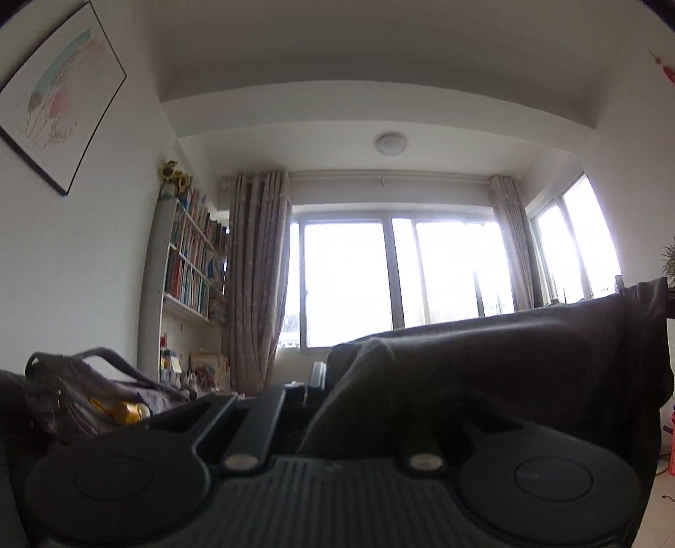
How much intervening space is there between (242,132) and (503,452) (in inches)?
98.75

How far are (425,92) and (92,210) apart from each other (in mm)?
1776

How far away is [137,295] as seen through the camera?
133.6cm

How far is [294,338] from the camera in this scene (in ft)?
8.136

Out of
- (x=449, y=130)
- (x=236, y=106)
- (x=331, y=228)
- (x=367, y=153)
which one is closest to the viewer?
(x=236, y=106)

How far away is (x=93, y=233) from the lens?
0.965 metres

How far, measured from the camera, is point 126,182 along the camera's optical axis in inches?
46.37

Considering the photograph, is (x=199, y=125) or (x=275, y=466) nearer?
(x=275, y=466)

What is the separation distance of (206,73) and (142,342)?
158.5 centimetres

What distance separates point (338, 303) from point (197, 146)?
1.694m

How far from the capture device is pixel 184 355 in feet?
6.347

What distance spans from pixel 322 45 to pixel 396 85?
493mm

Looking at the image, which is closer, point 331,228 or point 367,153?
point 367,153

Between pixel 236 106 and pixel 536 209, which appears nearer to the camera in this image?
pixel 236 106

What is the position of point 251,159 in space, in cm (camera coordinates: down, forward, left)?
(-116.4, 242.1, 68.5)

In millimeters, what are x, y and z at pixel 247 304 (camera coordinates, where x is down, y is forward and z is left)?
(59, 2316, 645)

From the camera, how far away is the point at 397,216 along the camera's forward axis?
110.39 inches

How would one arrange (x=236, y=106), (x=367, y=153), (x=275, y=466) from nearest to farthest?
(x=275, y=466) → (x=236, y=106) → (x=367, y=153)

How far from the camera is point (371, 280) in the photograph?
2.650m

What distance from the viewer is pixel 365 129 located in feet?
7.063

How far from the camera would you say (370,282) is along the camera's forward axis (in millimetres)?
2643

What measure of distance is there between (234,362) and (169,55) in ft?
7.102

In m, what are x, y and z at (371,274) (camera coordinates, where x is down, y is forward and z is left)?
(-0.195, 2.667, -0.327)
